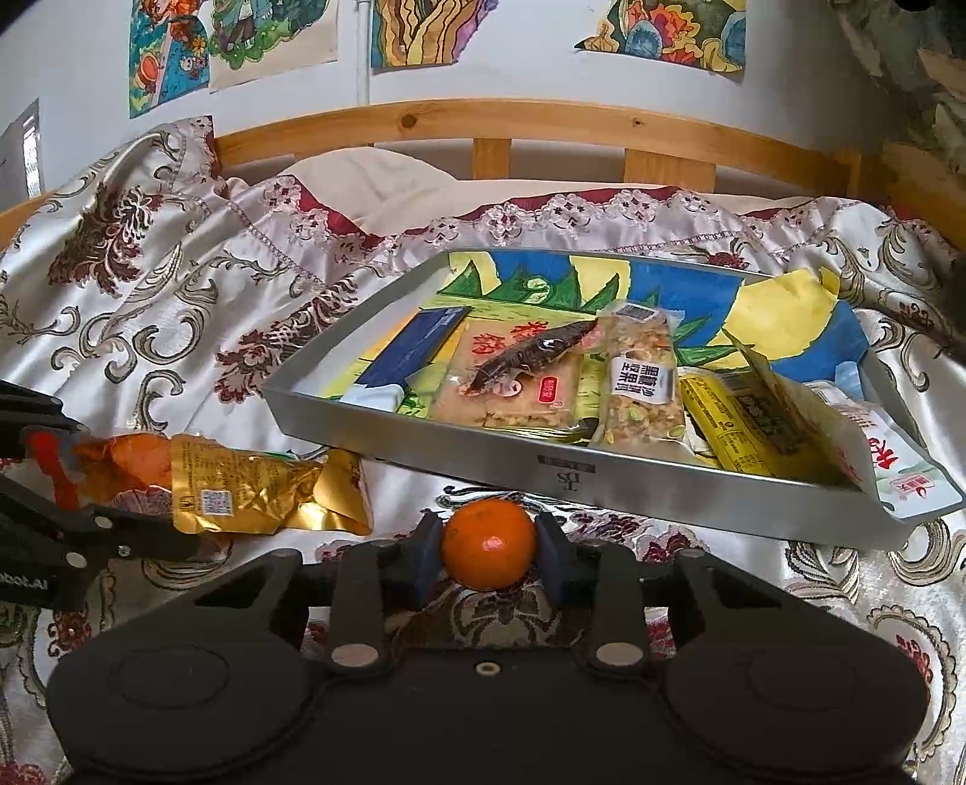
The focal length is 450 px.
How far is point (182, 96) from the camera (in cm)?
51.2
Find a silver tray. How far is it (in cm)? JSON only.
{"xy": [604, 476], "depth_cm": 17.4}
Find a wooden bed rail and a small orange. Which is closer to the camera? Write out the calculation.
Wooden bed rail: at (483, 126), depth ≈ 47.9 cm
Small orange: at (489, 543), depth ≈ 13.0 cm
Compare the depths: 13.0 < 47.9
Answer: small orange
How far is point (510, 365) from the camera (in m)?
0.245
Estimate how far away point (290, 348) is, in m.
0.317
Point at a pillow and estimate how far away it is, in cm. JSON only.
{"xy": [375, 180], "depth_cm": 49.6}
